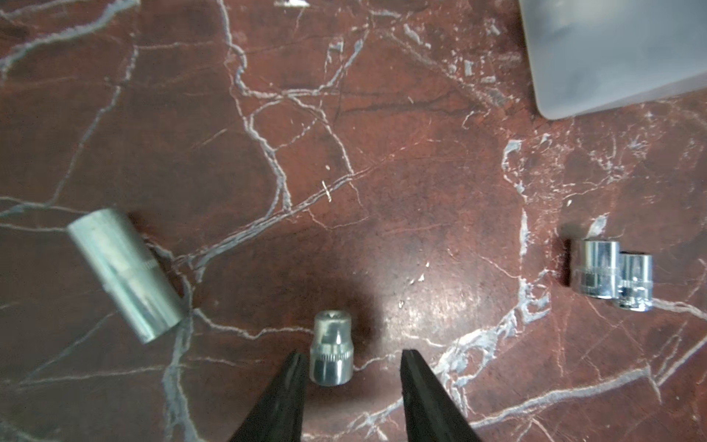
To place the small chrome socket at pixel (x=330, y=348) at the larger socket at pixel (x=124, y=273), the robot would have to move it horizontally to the left in the image.
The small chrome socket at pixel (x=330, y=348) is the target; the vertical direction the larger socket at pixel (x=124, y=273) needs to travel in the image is down.
